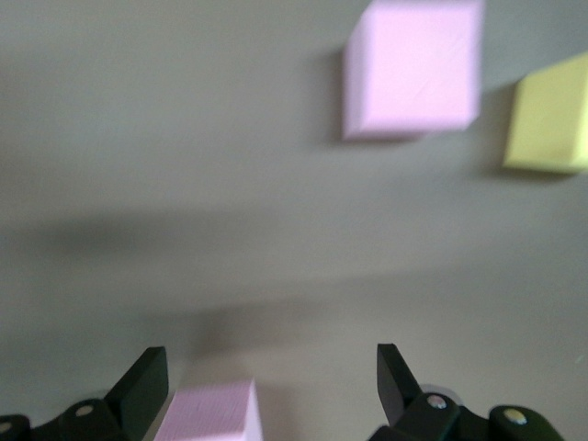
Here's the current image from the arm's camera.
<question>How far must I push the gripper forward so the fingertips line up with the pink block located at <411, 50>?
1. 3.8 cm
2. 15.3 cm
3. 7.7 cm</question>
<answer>1</answer>
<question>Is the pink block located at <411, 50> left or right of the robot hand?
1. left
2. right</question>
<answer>2</answer>
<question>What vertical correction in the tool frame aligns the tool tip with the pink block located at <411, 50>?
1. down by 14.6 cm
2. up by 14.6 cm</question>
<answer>2</answer>
